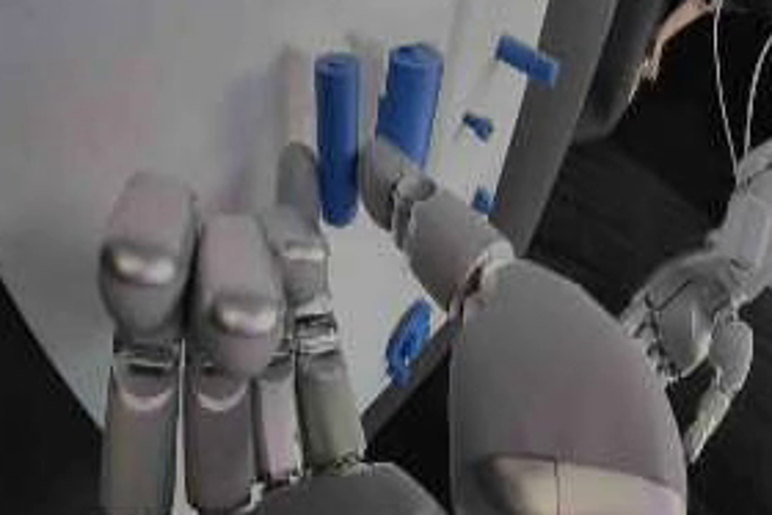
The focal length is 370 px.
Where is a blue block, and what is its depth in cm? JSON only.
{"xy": [409, 100], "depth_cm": 14.6}
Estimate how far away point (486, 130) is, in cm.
23.1
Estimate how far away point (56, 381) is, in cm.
10.9
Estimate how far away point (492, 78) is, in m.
0.252
